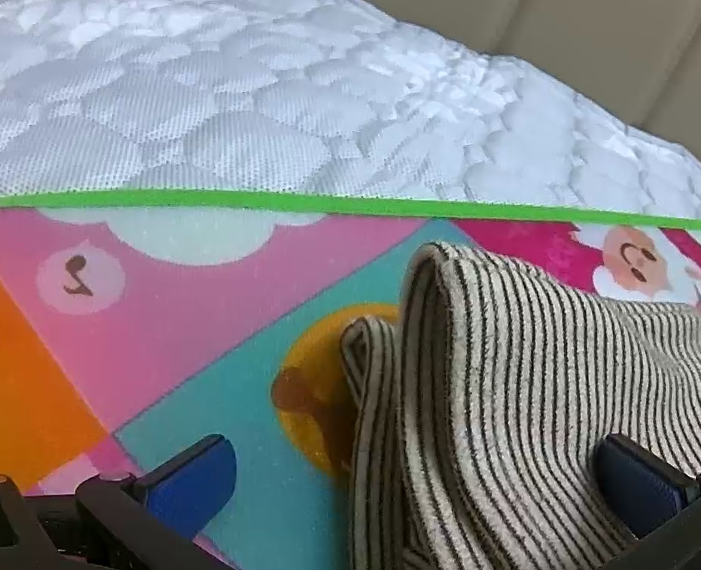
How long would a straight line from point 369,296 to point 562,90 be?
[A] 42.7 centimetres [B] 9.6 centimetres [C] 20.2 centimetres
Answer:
[A] 42.7 centimetres
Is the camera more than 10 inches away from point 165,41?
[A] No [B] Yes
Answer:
[B] Yes
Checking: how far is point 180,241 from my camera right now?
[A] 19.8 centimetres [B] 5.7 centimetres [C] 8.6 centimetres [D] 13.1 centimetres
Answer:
[A] 19.8 centimetres
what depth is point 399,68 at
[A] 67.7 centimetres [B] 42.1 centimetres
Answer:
[B] 42.1 centimetres
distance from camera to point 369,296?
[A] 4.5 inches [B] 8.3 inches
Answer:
[B] 8.3 inches
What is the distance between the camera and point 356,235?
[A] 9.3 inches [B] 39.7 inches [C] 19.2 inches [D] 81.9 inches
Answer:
[A] 9.3 inches
